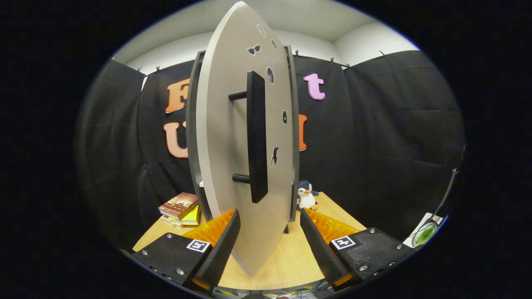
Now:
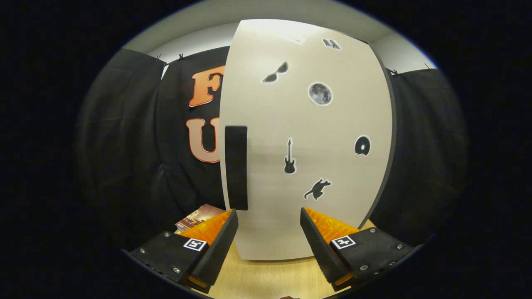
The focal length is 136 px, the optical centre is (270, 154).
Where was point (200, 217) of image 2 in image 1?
[178, 201]
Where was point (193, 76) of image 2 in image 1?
[168, 87]
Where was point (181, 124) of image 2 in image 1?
[159, 128]
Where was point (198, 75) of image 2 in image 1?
[171, 86]
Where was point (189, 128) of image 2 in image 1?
[166, 130]
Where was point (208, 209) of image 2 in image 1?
[184, 195]
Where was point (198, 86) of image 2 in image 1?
[172, 95]
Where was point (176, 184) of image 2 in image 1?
[158, 179]
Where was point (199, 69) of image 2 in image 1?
[172, 80]
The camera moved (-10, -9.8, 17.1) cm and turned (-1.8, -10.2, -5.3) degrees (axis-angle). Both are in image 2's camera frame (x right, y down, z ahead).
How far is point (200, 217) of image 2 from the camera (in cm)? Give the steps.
Match in image 1: (178, 201)
Lens distortion: too large to triangulate
Estimated depth ≈ 48.3 cm
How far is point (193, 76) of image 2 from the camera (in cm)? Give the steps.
Match in image 1: (168, 87)
Lens distortion: too large to triangulate
Estimated depth ≈ 61.5 cm
